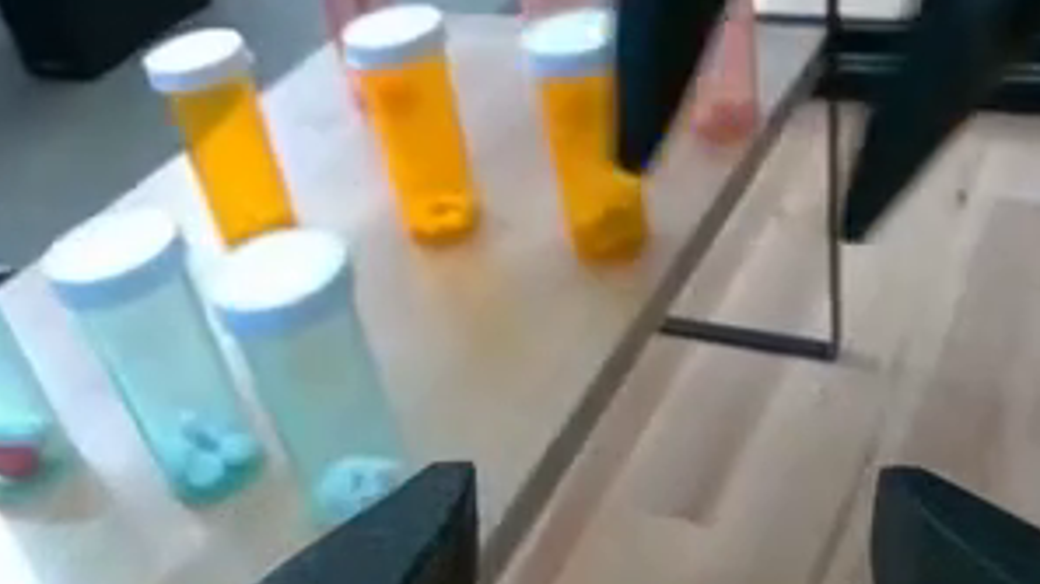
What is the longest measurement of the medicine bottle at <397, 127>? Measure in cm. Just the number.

6.5

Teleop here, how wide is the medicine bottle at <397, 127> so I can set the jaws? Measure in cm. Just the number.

2.4

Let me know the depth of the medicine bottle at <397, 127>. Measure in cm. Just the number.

30.4

